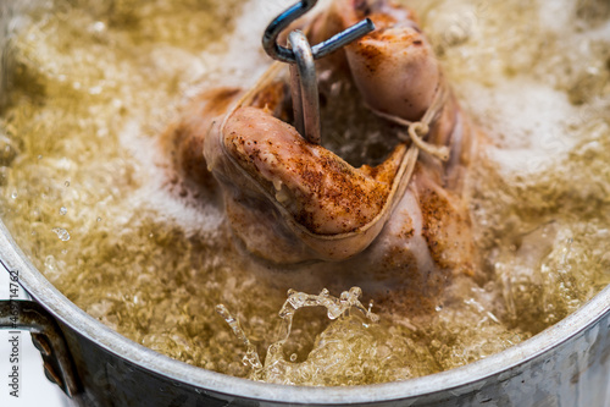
i need the depth for the oil splash seen at (x=287, y=325)
(Unit: cm)
Answer: ~59.1cm
